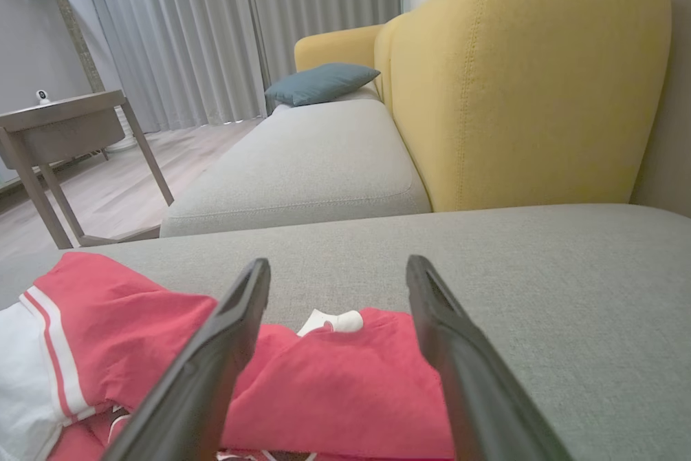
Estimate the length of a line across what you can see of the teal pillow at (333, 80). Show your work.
True size: about 52.9 cm
Opposite edges: (274, 99), (372, 68)
Apparent size = sqrt((372 - 274)^2 + (99 - 68)^2) = 103 px
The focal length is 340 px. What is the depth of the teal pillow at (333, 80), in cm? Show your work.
Depth = focal length * true size / apparent size = 340 * 52.9 / 103 = 174.6 cm
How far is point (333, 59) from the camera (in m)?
2.657
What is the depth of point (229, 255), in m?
0.424
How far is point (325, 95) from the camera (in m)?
1.642
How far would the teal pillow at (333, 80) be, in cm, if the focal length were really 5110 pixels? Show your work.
Depth = focal length * true size / apparent size = 5110 * 52.9 / 103 = 2624.5 cm
